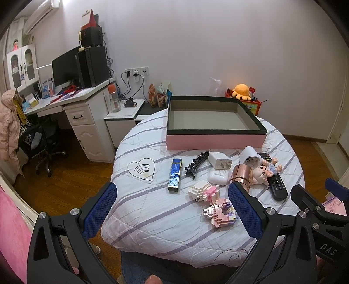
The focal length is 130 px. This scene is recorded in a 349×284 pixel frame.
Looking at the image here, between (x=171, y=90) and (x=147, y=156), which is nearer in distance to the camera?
(x=147, y=156)

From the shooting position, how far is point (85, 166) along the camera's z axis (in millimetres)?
1247

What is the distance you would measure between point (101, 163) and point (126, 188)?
1215mm

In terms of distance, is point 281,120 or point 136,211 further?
point 281,120

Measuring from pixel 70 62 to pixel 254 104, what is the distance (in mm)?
1914

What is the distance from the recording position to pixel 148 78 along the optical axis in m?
1.233

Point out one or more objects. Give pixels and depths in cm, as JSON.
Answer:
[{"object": "table", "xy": [135, 218], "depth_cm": 21.0}]

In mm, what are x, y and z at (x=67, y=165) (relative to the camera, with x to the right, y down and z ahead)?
(-1252, 256, 1257)

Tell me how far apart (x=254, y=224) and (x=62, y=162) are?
1.878m

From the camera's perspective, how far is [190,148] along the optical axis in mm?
344

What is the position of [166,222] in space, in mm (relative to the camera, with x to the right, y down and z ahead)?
(-8, 135, 202)

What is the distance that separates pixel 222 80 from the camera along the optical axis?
115.9cm

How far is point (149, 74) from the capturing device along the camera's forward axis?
1.204 m

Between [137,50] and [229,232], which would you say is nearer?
[229,232]

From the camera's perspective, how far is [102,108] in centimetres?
107.4

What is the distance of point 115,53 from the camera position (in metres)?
1.057

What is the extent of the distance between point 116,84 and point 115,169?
1271 millimetres

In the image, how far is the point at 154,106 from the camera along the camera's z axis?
1295 mm
